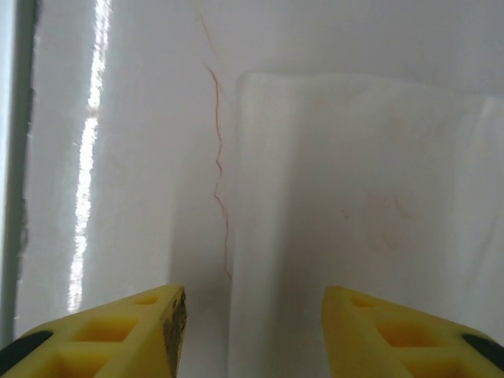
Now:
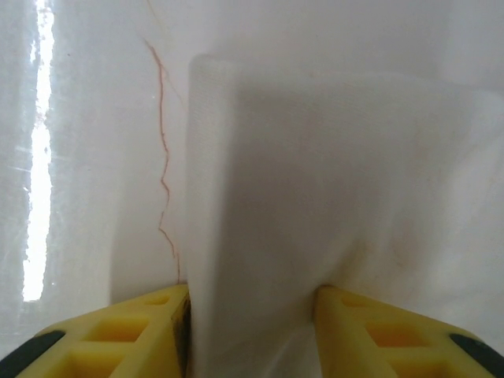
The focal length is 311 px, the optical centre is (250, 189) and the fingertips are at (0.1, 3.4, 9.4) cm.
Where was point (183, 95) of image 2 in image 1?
[233, 102]
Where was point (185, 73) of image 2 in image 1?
[233, 87]
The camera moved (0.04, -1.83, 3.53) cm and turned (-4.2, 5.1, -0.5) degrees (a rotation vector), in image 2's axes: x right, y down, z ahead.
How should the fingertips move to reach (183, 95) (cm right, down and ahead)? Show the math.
In image 1: (233, 102)
Lens distortion: small
Corrected for the turn = (233, 102) rotated by (4.2, -5.1, 0.5) degrees = (205, 76)
Shift in x = 205 - 183 = 22 px
Pixels from centre = 205 - 250 = -45 px
Depth = (focal length · move right - pixels from centre · move ahead) / shift = (311 · 0.04 - (-45) · 3.53) / 22 = (12.44 - (-158.85)) / 22 = 171.29 / 22 = 7.8 cm
Right of the camera = (x - centre x) · depth / focal length = (183 - 250) · 7.8 / 311 = -1.7 cm
Down from the camera = (y - centre y) · depth / focal length = (95 - 189) · 7.8 / 311 = -2.4 cm
From the fingertips = (right, down, depth) - fingertips = (-1.7, -2.4, 7.8) - (0.1, 3.4, 9.4) = (-1.8, -5.8, -1.6) cm
Between the fingers? no
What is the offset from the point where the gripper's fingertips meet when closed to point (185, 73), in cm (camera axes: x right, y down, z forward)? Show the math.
In image 1: (233, 87)
Lens distortion: small
Corrected for the turn = (233, 87) rotated by (4.2, -5.1, 0.5) degrees = (205, 60)
Shift in x = 205 - 185 = 20 px
Pixels from centre = 205 - 250 = -45 px
Depth = (focal length · move right - pixels from centre · move ahead) / shift = (311 · 0.04 - (-45) · 3.53) / 20 = (12.44 - (-158.85)) / 20 = 171.29 / 20 = 8.6 cm
Right of the camera = (x - centre x) · depth / focal length = (185 - 250) · 8.6 / 311 = -1.8 cm
Down from the camera = (y - centre y) · depth / focal length = (73 - 189) · 8.6 / 311 = -3.2 cm
From the fingertips = (right, down, depth) - fingertips = (-1.8, -3.2, 8.6) - (0.1, 3.4, 9.4) = (-1.9, -6.6, -0.8) cm
Between the fingers? no
